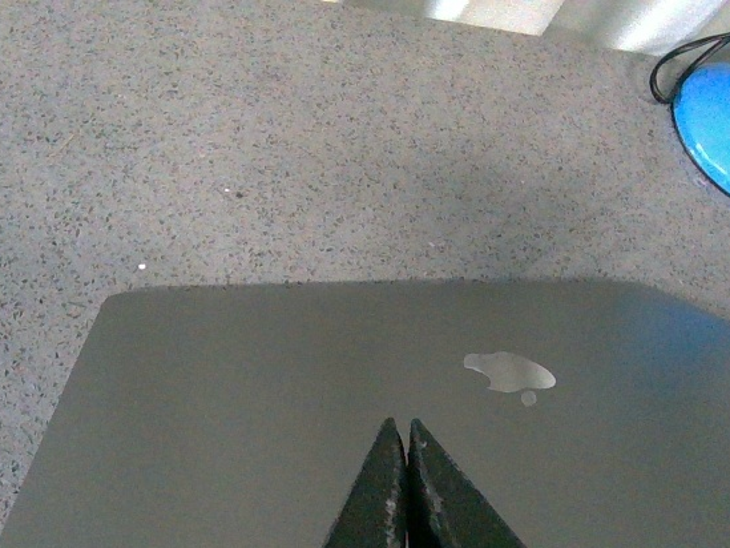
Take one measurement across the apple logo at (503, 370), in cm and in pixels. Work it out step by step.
True size ≈ 4.5 cm
Edge pixels: (468, 354), (541, 389)
Apparent size = √((541 − 468)² + (389 − 354)²) = 81 px
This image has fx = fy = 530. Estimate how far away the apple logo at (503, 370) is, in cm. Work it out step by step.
Distance from the camera = focal length × true size ÷ apparent size = 530 × 4.5 ÷ 81 = 29.4 cm
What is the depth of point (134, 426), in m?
0.229
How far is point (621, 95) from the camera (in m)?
0.408
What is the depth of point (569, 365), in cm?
29.7
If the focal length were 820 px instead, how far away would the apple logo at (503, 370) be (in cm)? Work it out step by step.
Distance from the camera = focal length × true size ÷ apparent size = 820 × 4.5 ÷ 81 = 45.6 cm
